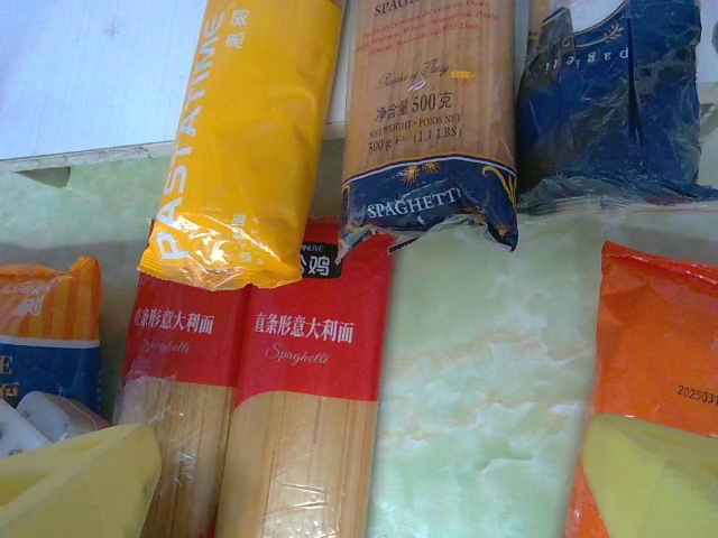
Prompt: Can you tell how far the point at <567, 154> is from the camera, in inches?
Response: 6.2 inches.

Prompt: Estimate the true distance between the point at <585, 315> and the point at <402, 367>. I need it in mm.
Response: 104 millimeters.

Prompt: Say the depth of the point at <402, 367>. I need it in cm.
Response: 25.5 centimeters.

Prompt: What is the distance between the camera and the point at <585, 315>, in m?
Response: 0.233 meters.

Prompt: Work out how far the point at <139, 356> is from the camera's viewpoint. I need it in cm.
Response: 27.1 centimeters.

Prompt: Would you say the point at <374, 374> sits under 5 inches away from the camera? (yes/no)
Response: No.

